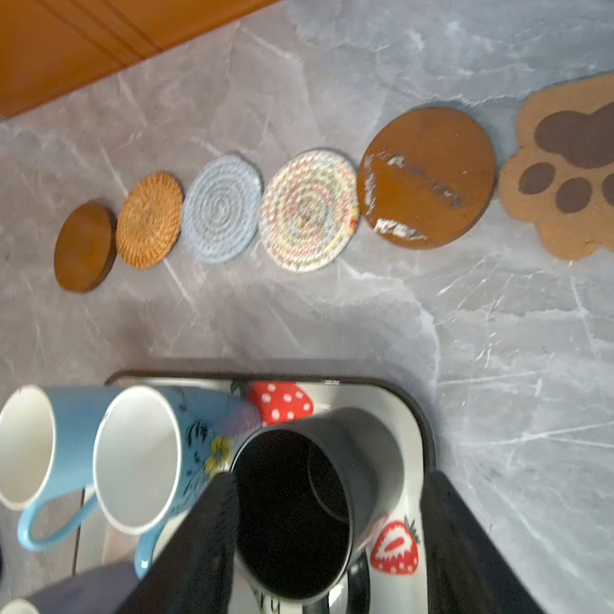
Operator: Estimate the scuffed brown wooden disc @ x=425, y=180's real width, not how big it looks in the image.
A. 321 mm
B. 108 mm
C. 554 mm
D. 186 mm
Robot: B. 108 mm
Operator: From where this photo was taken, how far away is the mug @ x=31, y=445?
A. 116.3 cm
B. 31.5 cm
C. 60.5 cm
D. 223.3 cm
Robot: B. 31.5 cm
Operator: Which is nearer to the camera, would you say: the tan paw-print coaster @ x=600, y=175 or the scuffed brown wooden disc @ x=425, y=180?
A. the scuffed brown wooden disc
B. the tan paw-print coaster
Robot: B. the tan paw-print coaster
